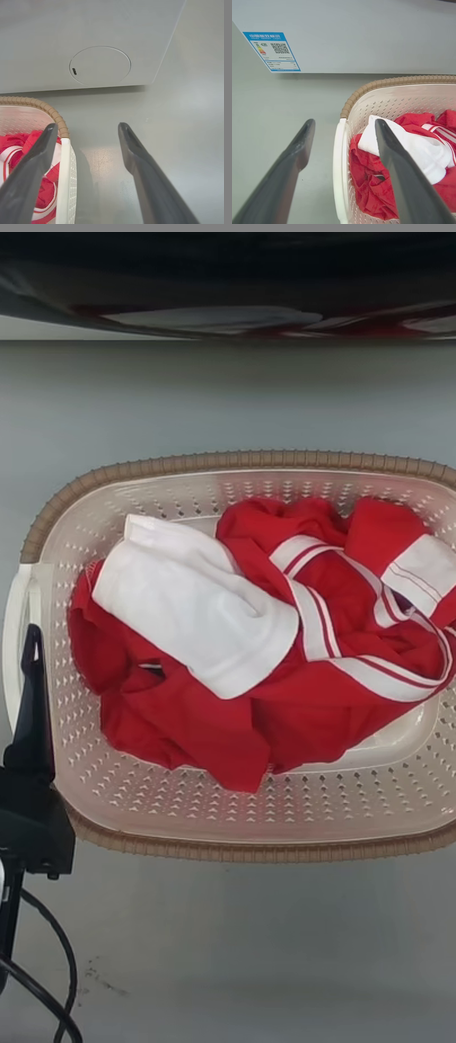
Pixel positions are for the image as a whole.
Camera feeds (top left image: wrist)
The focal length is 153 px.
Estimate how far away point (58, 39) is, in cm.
22.3
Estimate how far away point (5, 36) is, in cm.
21.5
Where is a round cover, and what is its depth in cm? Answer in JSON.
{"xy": [100, 65], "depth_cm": 27.2}
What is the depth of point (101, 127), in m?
0.346
